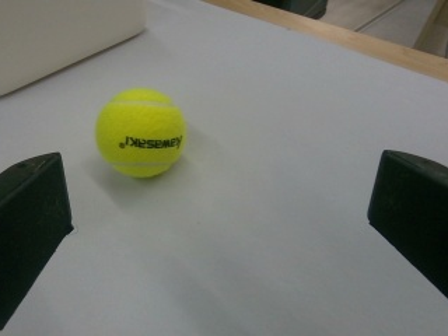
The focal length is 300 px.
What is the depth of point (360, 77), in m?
0.32
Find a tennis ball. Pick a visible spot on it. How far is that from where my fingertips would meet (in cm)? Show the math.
Where the fingertips would meet: at (220, 191), depth ≈ 11.2 cm
Tennis ball: at (142, 130), depth ≈ 20.0 cm
Forward = object depth - fingertip depth = 20.0 - 11.2 = 8.8 cm
Right of the fingertips ≈ -4.5 cm
Down from the fingertips ≈ -3.3 cm
Total distance = √(forward² + right² + down²) = √(8.8² + (-4.5)² + (-3.3)²) = 10.4 cm
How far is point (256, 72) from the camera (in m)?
0.34
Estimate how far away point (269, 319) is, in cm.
16.8
